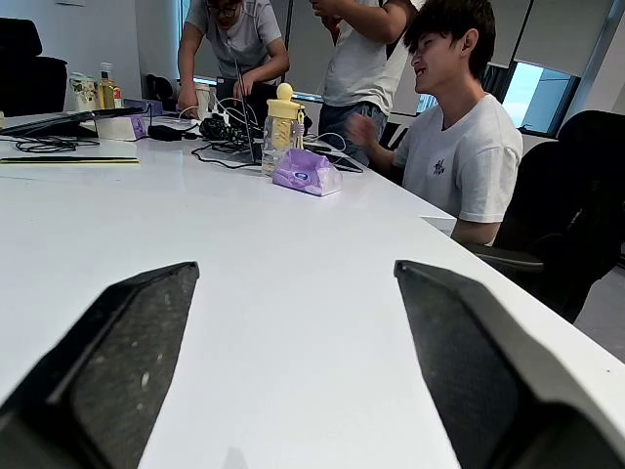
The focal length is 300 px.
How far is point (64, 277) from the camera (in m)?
0.24
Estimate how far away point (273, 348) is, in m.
0.21
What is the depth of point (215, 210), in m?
0.43
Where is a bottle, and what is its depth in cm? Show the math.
Pixel: (280, 136)
Edges: (265, 128), (295, 132)
Size in the image = √((295 − 265)² + (132 − 128)²) = 30 px
Physical size ≈ 6.5 cm
Distance from the camera = focal length × physical size ÷ size in the image = 300 × 6.5 ÷ 30 = 65.0 cm
